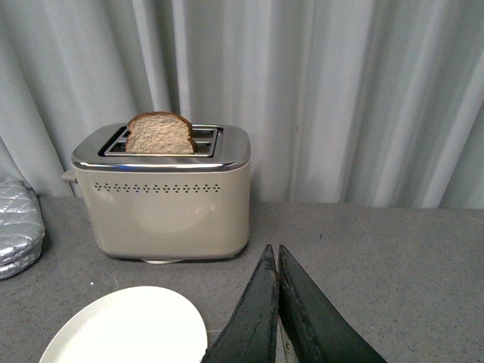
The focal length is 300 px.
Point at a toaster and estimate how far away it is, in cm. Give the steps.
Position in the image: (159, 208)
Edges: (81, 193), (248, 194)
Size in pixels = sqrt((248 - 81)**2 + (194 - 193)**2) = 167 px
True size ~ 23.6 cm
Depth = focal length * true size / size in pixels = 300 * 23.6 / 167 = 42.4 cm
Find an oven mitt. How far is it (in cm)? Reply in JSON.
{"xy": [23, 230], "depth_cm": 48.5}
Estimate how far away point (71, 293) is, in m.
0.438
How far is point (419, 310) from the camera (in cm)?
41.5
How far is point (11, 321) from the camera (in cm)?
39.8
